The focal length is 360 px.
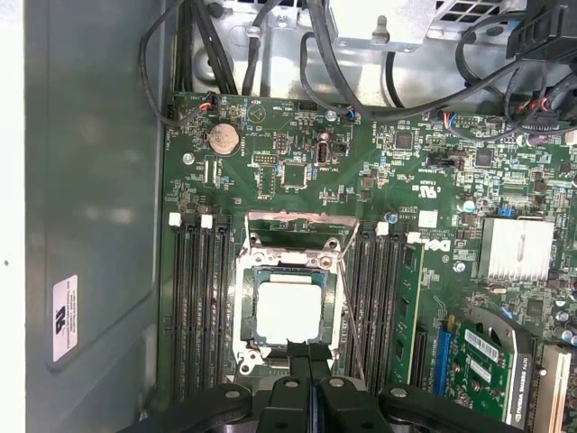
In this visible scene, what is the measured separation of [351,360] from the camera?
260 mm

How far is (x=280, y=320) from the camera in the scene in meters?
0.248

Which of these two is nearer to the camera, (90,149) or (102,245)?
(90,149)

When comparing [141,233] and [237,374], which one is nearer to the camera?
[141,233]

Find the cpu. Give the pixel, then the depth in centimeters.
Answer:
(288,311), 24.7 centimeters

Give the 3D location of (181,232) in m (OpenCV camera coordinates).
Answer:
(-0.071, 0.007, 0.241)

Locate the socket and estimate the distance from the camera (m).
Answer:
(247, 271), 0.250 m

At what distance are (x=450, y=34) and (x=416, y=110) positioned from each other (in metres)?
0.073

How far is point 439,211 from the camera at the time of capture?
0.831 ft

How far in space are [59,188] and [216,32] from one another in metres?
0.179

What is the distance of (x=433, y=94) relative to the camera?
0.848 ft

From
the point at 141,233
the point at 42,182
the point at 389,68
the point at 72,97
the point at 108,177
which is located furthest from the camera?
the point at 389,68

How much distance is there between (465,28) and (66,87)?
0.259m

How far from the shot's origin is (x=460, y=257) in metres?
0.257

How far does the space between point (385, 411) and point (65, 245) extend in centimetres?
12.6

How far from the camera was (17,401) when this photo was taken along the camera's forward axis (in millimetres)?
101

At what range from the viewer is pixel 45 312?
0.124 meters

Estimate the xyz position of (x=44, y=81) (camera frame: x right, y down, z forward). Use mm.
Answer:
(-73, -42, 106)

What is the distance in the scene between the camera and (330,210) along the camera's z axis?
9.84 inches
